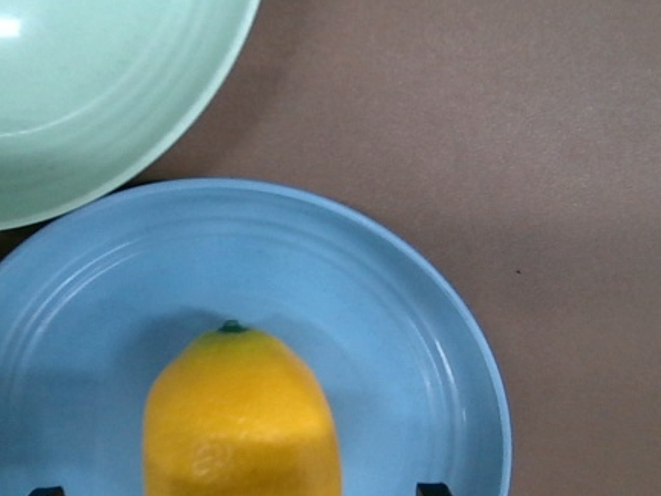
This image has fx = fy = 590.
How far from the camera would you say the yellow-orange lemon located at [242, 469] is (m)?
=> 0.16 m
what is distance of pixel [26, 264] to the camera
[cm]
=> 18 cm
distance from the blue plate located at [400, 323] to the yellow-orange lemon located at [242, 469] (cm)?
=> 8 cm
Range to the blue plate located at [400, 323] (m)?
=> 0.21 m
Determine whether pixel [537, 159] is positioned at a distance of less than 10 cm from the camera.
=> No
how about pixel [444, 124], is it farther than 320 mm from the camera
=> No
